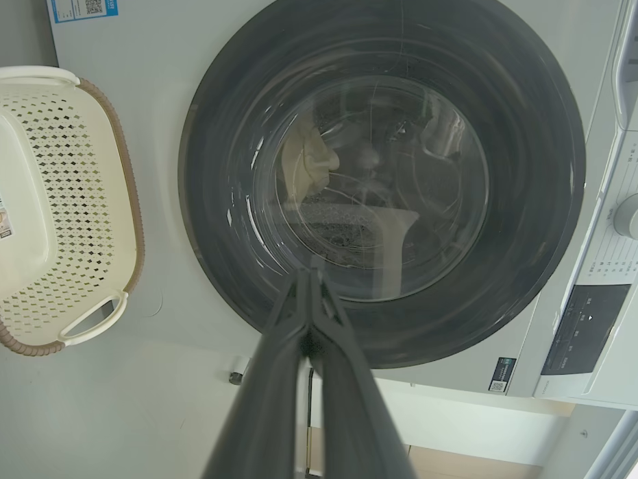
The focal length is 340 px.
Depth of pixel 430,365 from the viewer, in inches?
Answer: Approximately 20.4in.
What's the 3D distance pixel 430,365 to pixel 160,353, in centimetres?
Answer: That's roughly 65.4cm.
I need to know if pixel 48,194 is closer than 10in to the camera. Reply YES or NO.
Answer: NO
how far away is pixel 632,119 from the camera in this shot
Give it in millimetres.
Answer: Estimated at 370mm.
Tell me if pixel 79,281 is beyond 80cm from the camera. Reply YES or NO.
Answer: NO
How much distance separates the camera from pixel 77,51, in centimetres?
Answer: I'd estimate 43.9cm.
